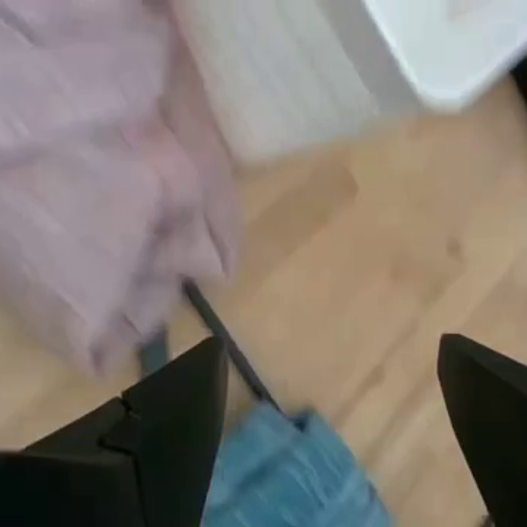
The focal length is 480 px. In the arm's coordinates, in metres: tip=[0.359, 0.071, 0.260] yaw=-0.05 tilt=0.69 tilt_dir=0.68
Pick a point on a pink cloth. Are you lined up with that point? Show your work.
Pink cloth: pixel (21, 125)
Where the gripper would land if lowered straight down: (119, 326)
Offset right in the image: about -0.061 m
Offset up in the image: about 0.097 m
Image right, in the arm's axes = (cos(yaw), sin(yaw)) = (cos(-0.05), sin(-0.05)) = (0.999, -0.050)
Image up, in the arm's axes = (-sin(yaw), cos(yaw)) = (0.050, 0.999)
Move = offset right * image right + offset up * image up = -0.061 * (0.999, -0.050) + 0.097 * (0.050, 0.999) = (-0.056, 0.100) m
Goal = tip + move = (0.359, 0.071) + (-0.056, 0.100) = (0.303, 0.171) m
Length of the move = sqrt((-0.056)^2 + 0.100^2) = 0.115 m
Lined up (within 0.02 m)? 0.115 >= 0.02, so no
